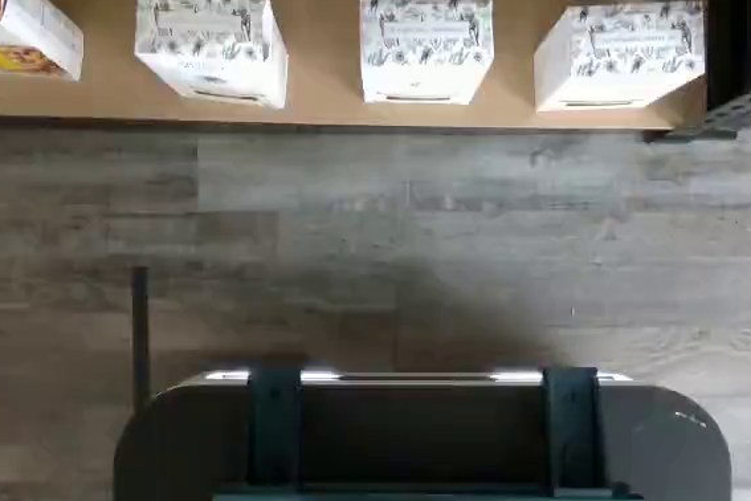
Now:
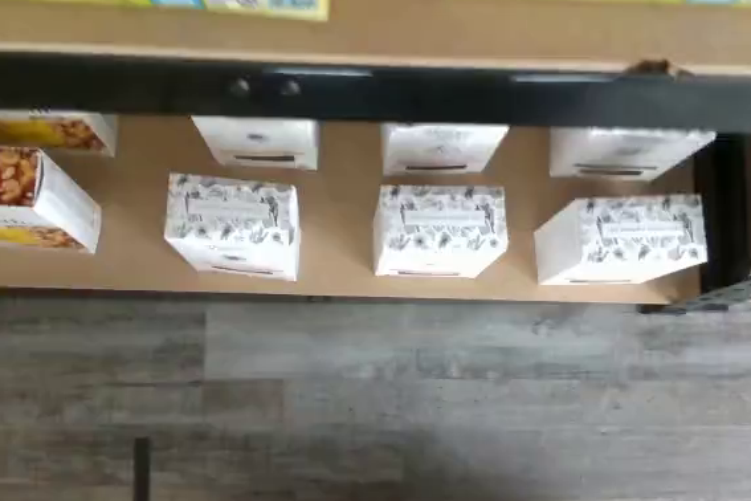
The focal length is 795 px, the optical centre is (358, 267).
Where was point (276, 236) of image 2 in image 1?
[249, 52]
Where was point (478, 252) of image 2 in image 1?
[462, 68]
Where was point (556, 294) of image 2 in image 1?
[555, 121]
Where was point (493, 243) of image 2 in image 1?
[477, 56]
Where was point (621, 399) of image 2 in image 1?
[619, 230]
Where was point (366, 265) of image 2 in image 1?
[356, 92]
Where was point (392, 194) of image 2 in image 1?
[372, 4]
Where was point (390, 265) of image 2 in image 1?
[374, 87]
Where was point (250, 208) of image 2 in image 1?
[222, 21]
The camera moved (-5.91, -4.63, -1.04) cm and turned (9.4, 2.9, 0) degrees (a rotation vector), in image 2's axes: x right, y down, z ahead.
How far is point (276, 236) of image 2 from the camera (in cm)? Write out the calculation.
Same point in image 1: (249, 52)
Lens distortion: small
With the camera's turn undone = (249, 52) rotated by (-9.4, -2.9, 0) degrees = (212, 186)
Shift in x = 212 − 276 = -64 px
Pixels from centre = 212 − 358 = -146 px
Depth = (focal length × move right − pixels from centre × move ahead) ÷ shift = (795 × (-5.91) − (-146) × (-1.04)) ÷ (-64) = (-4698.45 − 151.84) ÷ (-64) = -4850.29 ÷ (-64) = 75.8 cm
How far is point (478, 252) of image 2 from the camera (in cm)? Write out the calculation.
Same point in image 1: (462, 68)
Lens distortion: small
With the camera's turn undone = (462, 68) rotated by (-9.4, -2.9, 0) degrees = (419, 203)
Shift in x = 419 − 478 = -59 px
Pixels from centre = 419 − 358 = 61 px
Depth = (focal length × move right − pixels from centre × move ahead) ÷ shift = (795 × (-5.91) − 61 × (-1.04)) ÷ (-59) = (-4698.45 − (-63.44)) ÷ (-59) = -4635.01 ÷ (-59) = 78.6 cm
